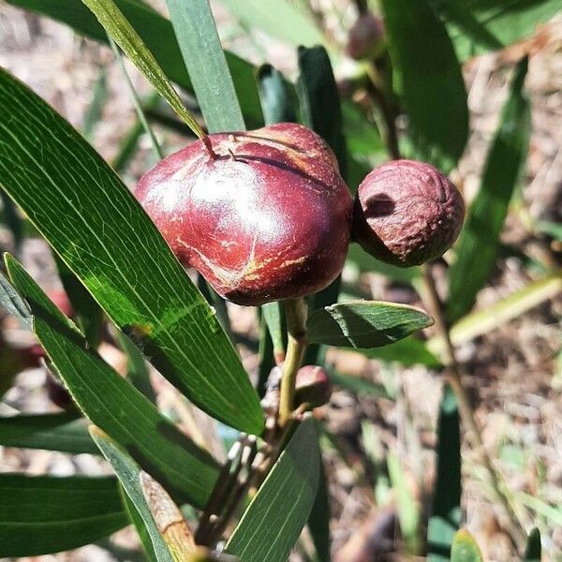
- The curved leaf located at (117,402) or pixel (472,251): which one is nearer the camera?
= curved leaf located at (117,402)
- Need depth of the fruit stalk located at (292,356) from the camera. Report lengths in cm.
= 14.3
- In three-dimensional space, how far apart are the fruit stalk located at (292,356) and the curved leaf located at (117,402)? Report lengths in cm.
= 2.3
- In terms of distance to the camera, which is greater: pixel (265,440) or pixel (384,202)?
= pixel (265,440)
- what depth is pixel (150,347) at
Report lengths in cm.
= 13.4
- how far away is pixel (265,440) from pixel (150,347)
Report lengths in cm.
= 3.1
